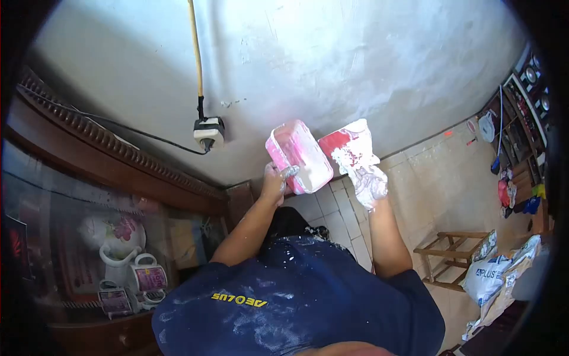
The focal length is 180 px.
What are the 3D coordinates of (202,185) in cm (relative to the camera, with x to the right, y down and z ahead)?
(-28.5, 4.6, 60.8)

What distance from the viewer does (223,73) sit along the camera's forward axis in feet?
1.072

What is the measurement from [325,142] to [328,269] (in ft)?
0.919

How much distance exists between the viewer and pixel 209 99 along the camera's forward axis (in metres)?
0.375

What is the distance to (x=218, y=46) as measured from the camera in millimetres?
266

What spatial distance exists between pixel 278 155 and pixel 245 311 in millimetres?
361

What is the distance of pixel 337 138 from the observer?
398 millimetres

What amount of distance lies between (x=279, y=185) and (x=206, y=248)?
370 mm

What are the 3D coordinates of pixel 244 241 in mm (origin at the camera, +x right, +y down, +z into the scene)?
(-84, 154, 389)

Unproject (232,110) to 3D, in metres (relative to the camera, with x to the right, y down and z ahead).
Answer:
(-0.126, -0.159, 0.432)

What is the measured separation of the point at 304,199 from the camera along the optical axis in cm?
138.0

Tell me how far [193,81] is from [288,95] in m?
0.248

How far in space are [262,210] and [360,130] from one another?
28.5cm

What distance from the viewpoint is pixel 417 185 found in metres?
1.275

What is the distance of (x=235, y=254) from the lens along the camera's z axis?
1.215 feet

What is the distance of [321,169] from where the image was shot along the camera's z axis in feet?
1.691

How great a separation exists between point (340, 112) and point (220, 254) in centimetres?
57.8

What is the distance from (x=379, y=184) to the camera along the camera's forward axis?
0.361m
